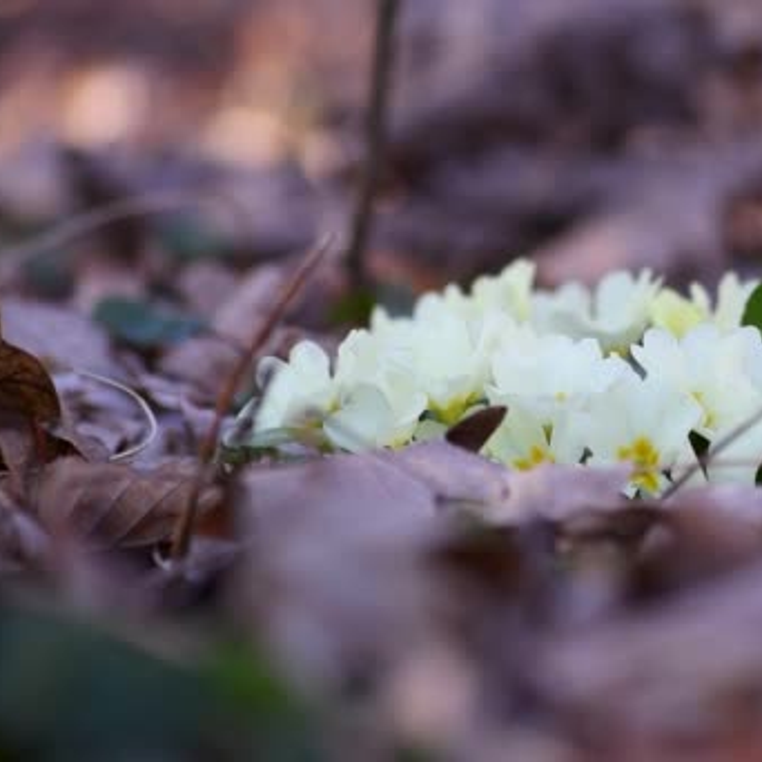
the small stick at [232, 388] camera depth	33.3 cm.
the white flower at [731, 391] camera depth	37.0 cm.
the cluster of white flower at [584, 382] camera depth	37.3 cm.
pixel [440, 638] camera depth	27.5 cm.
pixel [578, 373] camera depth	37.3 cm.
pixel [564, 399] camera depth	37.1 cm.
